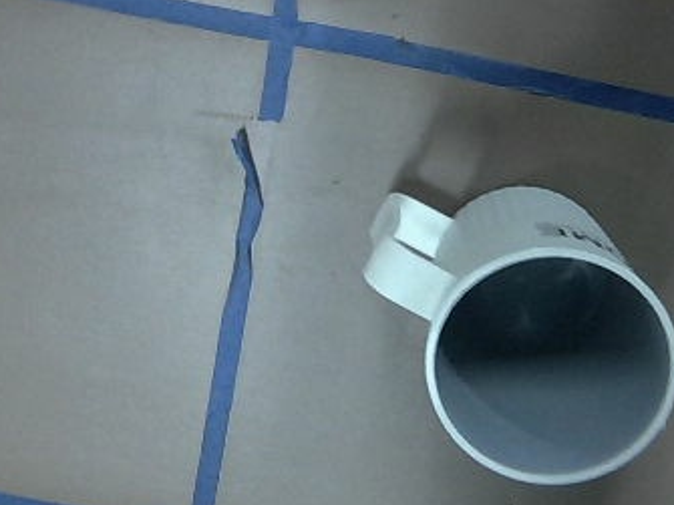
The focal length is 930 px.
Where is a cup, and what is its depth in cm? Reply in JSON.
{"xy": [554, 355], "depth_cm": 39.6}
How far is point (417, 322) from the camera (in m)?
0.41
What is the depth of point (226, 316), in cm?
40.5
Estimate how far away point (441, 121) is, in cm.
38.3
